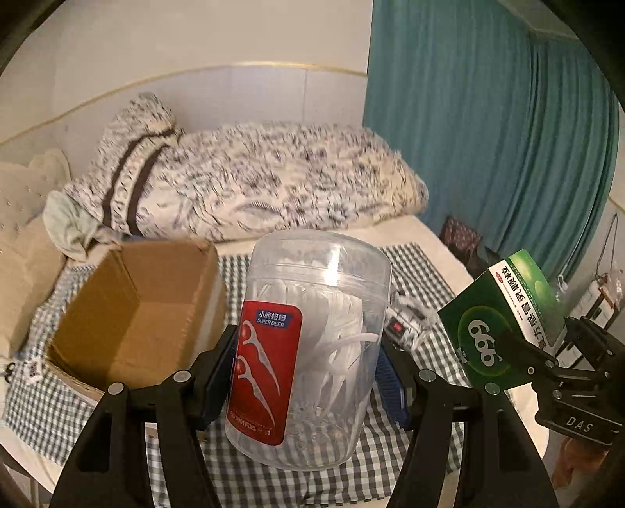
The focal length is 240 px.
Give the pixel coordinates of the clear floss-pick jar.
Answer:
(313, 336)

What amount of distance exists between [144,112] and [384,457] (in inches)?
48.92

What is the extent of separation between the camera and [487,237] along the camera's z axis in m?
1.76

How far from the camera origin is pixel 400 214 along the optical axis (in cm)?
78.1

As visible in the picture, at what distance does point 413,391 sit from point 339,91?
1.37 metres

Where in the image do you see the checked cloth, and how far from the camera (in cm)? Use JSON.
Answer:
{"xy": [352, 469], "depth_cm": 22.9}

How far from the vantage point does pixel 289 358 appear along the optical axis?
0.240 feet

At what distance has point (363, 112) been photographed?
1105 mm

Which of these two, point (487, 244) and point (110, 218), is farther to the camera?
point (487, 244)

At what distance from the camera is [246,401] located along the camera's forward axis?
73mm

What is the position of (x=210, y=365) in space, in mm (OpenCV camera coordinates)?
(-34, 36, 80)

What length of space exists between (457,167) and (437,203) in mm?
340

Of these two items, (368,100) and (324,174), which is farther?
(368,100)

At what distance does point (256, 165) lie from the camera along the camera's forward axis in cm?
63.8

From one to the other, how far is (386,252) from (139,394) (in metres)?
0.62

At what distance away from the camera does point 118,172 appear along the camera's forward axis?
48.7cm

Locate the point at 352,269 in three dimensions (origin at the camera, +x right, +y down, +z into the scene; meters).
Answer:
(0.017, 0.001, 0.083)

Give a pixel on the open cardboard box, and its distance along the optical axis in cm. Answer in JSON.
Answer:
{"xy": [137, 313], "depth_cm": 41.5}

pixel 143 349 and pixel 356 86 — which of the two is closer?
pixel 143 349

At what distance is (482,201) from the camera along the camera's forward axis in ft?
5.21
